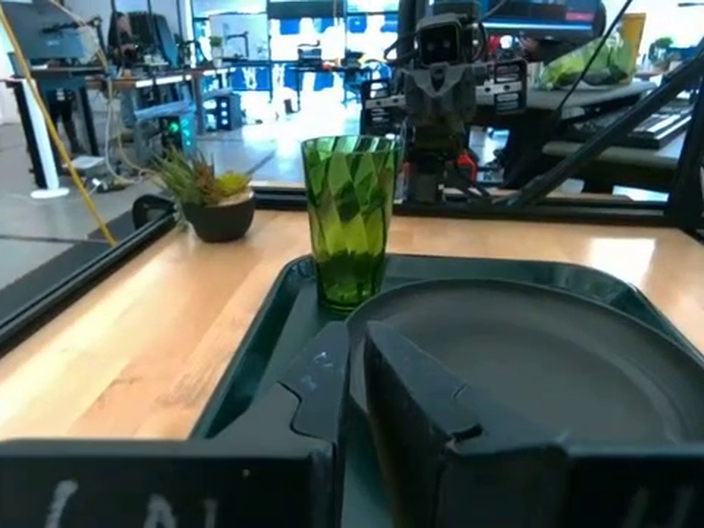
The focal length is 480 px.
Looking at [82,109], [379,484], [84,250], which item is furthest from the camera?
[82,109]

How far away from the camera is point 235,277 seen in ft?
1.77

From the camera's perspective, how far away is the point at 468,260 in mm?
547

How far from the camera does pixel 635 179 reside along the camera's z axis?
848 mm

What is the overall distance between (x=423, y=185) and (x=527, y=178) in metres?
0.32

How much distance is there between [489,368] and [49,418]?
1.080ft

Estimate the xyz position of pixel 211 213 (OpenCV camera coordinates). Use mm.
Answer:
(-184, -66, 607)

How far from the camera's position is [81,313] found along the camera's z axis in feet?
1.48

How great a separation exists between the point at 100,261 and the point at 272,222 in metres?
0.26

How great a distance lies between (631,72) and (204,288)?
1.05 m

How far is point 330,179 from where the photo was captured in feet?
1.38

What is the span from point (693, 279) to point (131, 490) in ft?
2.15

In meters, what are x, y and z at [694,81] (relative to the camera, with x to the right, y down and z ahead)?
(0.435, -0.233, 0.642)

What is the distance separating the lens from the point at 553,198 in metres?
0.76

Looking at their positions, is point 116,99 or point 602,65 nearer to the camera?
point 602,65

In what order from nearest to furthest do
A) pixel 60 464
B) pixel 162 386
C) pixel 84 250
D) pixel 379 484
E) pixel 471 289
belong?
pixel 60 464
pixel 379 484
pixel 162 386
pixel 471 289
pixel 84 250

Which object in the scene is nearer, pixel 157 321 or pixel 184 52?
pixel 157 321

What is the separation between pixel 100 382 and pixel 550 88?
105.7 centimetres

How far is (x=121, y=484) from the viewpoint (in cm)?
3.4

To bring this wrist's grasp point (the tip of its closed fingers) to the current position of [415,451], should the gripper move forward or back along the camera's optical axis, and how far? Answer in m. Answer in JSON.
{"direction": "back", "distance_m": 0.040}

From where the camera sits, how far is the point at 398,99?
58.5 cm

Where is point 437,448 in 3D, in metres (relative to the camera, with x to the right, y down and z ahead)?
(0.011, 0.023, 0.061)

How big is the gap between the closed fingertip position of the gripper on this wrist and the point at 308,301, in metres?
0.38

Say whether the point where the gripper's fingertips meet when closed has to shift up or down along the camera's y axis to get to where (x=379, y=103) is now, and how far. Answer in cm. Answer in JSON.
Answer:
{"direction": "up", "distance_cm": 21.5}

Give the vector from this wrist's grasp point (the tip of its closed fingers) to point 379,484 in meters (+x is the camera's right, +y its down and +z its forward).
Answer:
(0.015, 0.111, 0.173)

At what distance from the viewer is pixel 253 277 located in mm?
540

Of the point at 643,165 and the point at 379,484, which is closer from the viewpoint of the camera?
the point at 379,484
